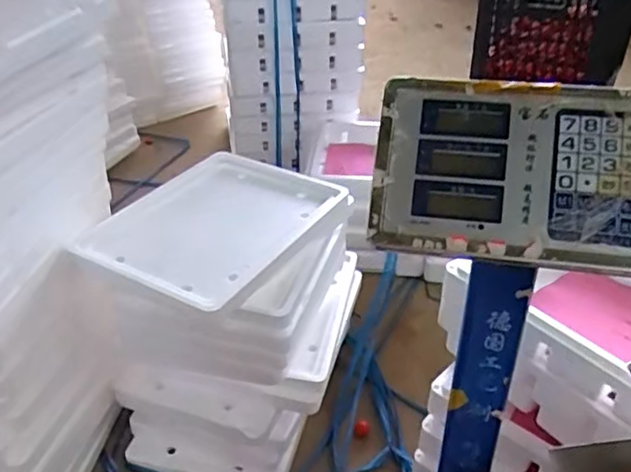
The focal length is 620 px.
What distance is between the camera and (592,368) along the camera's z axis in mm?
738

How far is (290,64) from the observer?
1.64 m

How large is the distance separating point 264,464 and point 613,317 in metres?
0.56

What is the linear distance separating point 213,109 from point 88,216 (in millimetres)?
1642

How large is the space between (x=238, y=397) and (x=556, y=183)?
0.63 metres

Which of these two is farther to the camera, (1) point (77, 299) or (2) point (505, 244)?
(1) point (77, 299)

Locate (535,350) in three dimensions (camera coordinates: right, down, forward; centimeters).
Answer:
(29.1, 15.2, 81.6)

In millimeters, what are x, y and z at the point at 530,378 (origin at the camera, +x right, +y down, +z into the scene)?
(287, 190, 825)

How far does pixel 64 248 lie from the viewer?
85.1 cm

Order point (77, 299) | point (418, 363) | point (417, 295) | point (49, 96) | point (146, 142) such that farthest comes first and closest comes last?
point (146, 142) → point (417, 295) → point (418, 363) → point (77, 299) → point (49, 96)

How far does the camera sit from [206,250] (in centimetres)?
88.3

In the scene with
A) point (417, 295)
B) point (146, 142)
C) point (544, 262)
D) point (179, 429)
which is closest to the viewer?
point (544, 262)

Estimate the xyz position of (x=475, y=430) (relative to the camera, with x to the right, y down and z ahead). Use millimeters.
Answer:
(178, 216, 684)

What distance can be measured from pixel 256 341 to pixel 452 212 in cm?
42.9

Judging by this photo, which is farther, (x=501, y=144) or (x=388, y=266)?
(x=388, y=266)

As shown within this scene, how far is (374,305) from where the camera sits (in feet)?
4.44

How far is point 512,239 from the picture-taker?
491mm

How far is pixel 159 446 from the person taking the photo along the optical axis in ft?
3.34

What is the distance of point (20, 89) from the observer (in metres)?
0.70

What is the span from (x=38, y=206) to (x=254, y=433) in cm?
45.4

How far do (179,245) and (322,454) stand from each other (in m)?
0.45

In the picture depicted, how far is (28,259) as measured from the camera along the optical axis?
0.78 m

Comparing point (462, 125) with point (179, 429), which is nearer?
point (462, 125)
